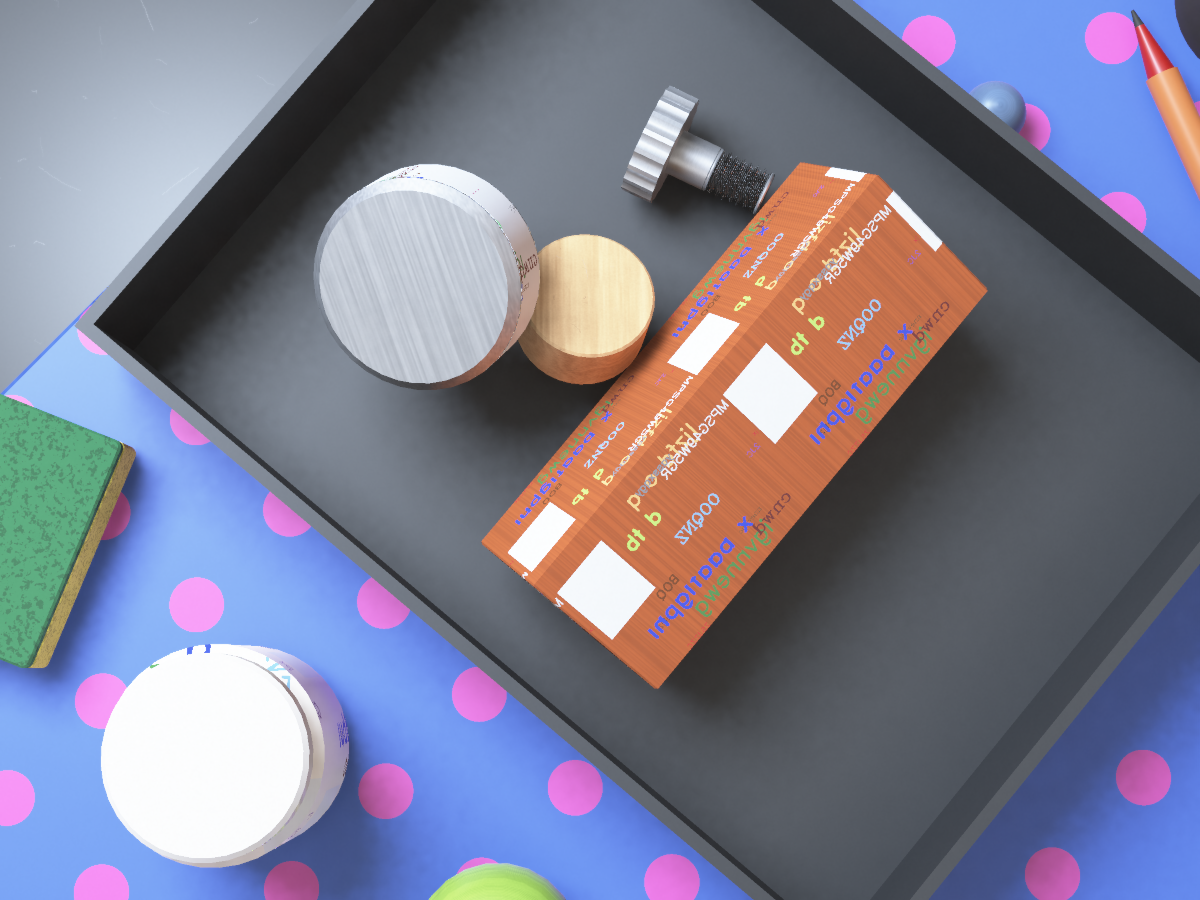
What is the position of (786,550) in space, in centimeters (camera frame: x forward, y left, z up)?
(90.6, -7.9, -4.3)

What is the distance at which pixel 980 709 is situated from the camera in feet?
2.95

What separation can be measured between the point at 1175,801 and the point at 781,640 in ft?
0.59

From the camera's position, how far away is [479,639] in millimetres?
902

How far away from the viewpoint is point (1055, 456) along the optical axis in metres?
0.91

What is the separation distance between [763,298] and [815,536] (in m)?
0.13

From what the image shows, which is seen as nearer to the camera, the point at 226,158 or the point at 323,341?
the point at 226,158

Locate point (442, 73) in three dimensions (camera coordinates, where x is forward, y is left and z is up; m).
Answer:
(0.927, 0.068, 0.164)

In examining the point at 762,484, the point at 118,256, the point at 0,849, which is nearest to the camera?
the point at 762,484

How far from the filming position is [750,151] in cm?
92.3

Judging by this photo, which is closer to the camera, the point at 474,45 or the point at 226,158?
the point at 226,158

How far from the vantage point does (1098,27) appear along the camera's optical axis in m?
0.93

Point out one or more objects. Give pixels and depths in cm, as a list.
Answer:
- can (426,276): 82.1 cm
- jar (224,753): 79.7 cm

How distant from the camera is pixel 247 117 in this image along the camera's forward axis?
1654mm

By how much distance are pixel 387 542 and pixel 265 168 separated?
0.17m

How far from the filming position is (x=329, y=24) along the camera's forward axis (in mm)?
1661

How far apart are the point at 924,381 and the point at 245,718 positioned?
0.32 m

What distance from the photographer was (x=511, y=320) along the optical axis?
32.31 inches
